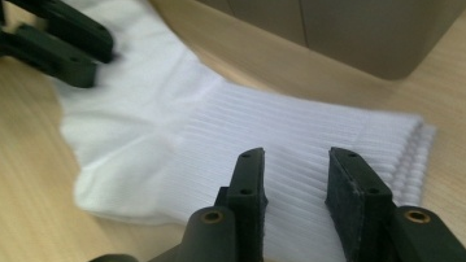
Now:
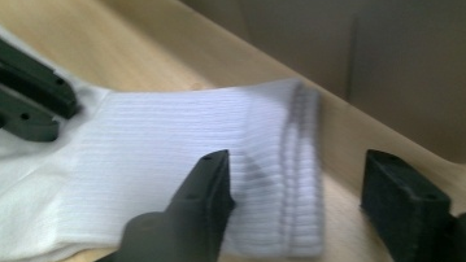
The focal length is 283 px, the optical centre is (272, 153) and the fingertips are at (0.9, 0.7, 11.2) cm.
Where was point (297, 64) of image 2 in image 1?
[270, 24]
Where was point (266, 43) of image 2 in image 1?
[244, 11]
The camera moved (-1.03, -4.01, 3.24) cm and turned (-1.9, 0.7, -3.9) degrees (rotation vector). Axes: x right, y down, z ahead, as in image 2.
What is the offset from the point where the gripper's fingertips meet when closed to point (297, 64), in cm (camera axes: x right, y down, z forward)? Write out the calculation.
Same point in image 1: (270, 24)
Lens distortion: small
With the camera's turn undone = (270, 24) rotated by (1.9, -0.7, 3.9) degrees = (276, 13)
Shift in y = 13 - 64 = -51 px
Pixels from centre = 13 - 153 = -140 px
Depth = (focal length × move down - pixels from centre × move ahead) / shift = (283 × (-4.01) - (-140) × 3.24) / (-51) = (-1134.83 - (-453.6)) / (-51) = -681.23 / (-51) = 13.4 cm
Right of the camera = (x - centre x) × depth / focal length = (297 - 272) × 13.4 / 283 = 1.2 cm
Down from the camera = (y - centre y) × depth / focal length = (64 - 153) × 13.4 / 283 = -4.2 cm
Offset = (right, down, depth) - fingertips = (1.2, -4.2, 13.4) - (0.9, 0.7, 11.2) = (0.3, -4.9, 2.2) cm
Between the fingers? no
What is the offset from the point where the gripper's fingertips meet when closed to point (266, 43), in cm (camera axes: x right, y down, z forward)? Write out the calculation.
Same point in image 1: (244, 11)
Lens distortion: small
With the camera's turn undone = (244, 11) rotated by (1.9, -0.7, 3.9) degrees = (250, -3)
Shift in y = -3 - 43 = -46 px
Pixels from centre = -3 - 153 = -156 px
Depth = (focal length × move down - pixels from centre × move ahead) / shift = (283 × (-4.01) - (-156) × 3.24) / (-46) = (-1134.83 - (-505.44)) / (-46) = -629.39 / (-46) = 13.7 cm
Right of the camera = (x - centre x) × depth / focal length = (266 - 272) × 13.7 / 283 = -0.3 cm
Down from the camera = (y - centre y) × depth / focal length = (43 - 153) × 13.7 / 283 = -5.3 cm
Offset = (right, down, depth) - fingertips = (-0.3, -5.3, 13.7) - (0.9, 0.7, 11.2) = (-1.2, -6.0, 2.5) cm
Between the fingers? no
